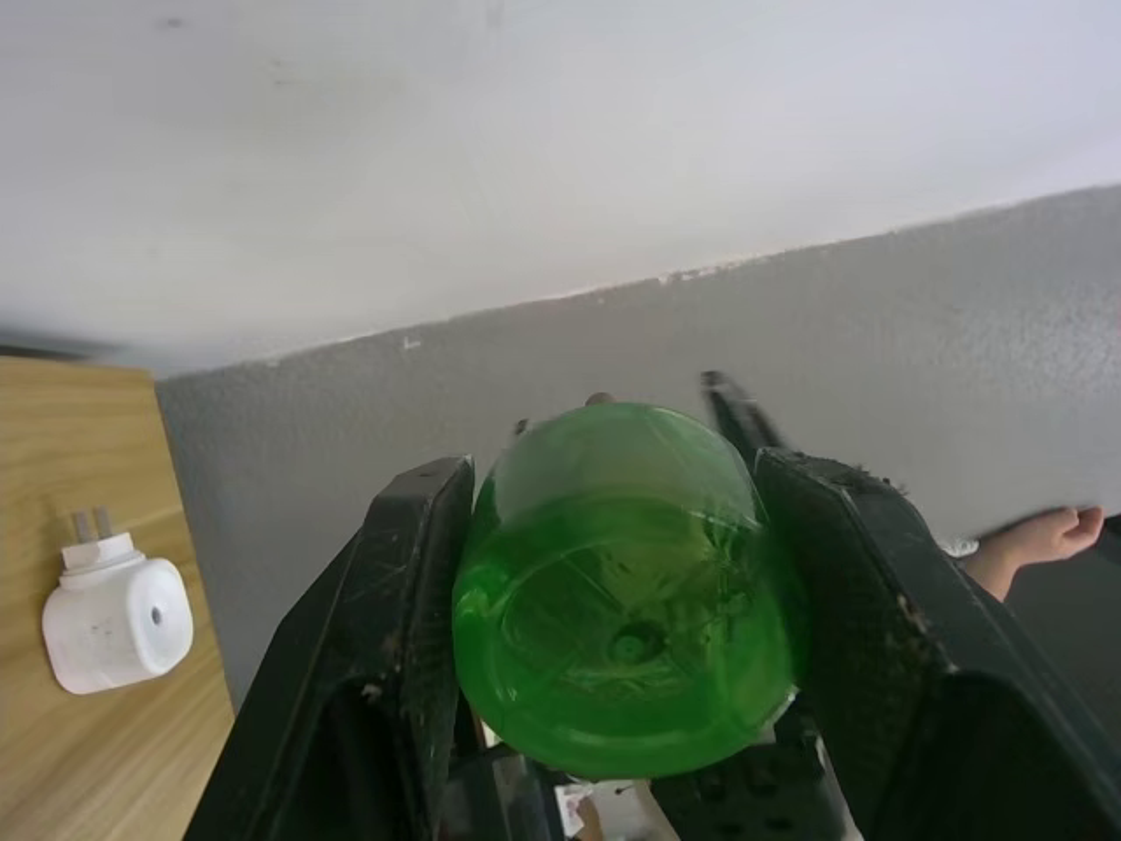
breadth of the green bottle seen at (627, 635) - 3.7 cm
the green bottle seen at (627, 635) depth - 7.4 cm
